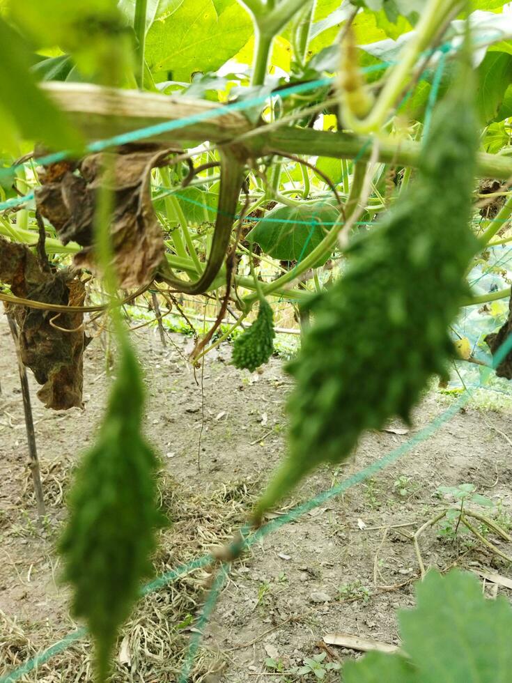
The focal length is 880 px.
The width of the large green leaf at (294, 231) is 4.2 inches.
To fit around the withered leaf at (127, 208), the fingers should spread 3.5 inches.
Side to side, the width of the vine stem at (322, 244) is about 0.3 inches.
The z-distance from the camera to the withered leaf at (127, 208) is 21.9 inches.
